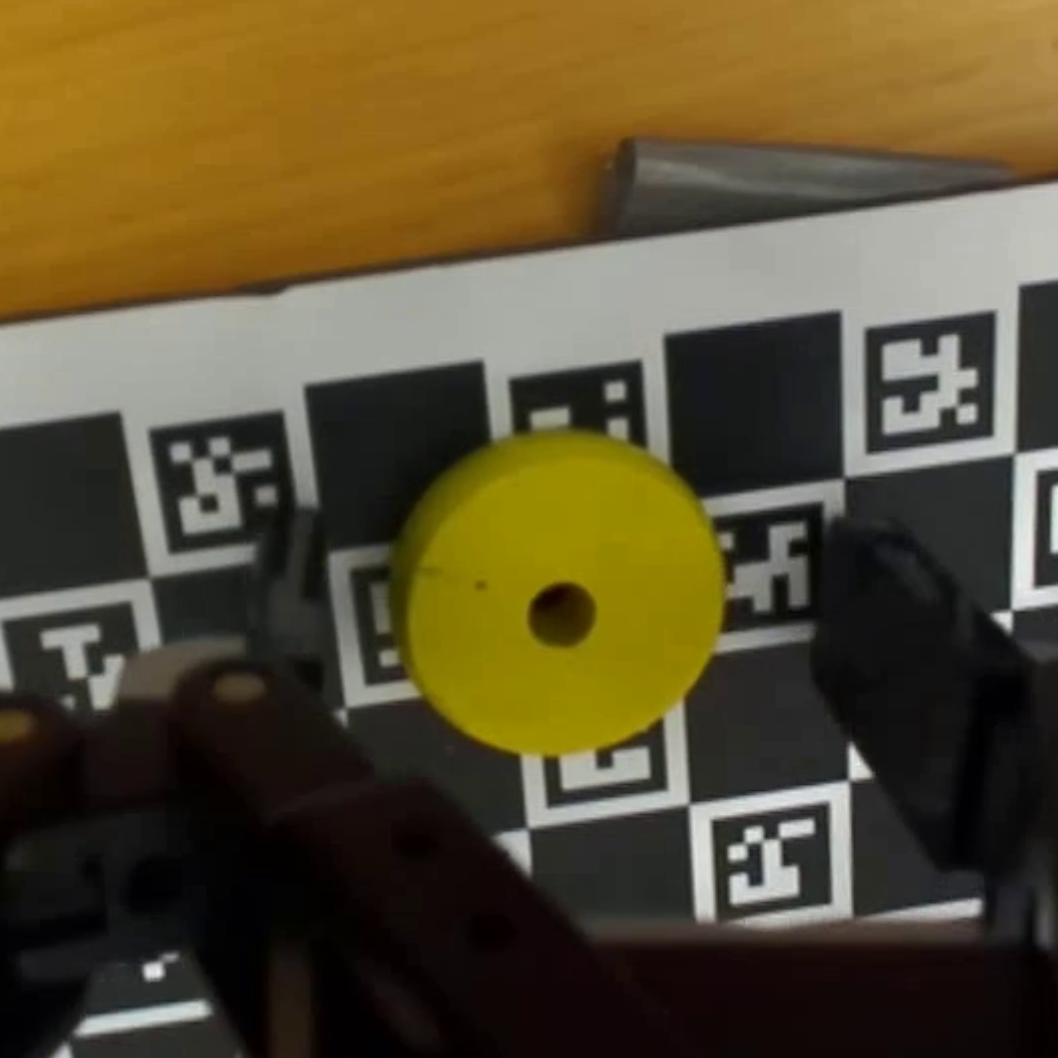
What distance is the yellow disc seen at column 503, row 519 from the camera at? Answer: The z-distance from the camera to the yellow disc seen at column 503, row 519 is 15.7 centimetres.
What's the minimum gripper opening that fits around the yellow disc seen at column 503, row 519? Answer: The true width of the yellow disc seen at column 503, row 519 is 3.7 centimetres.
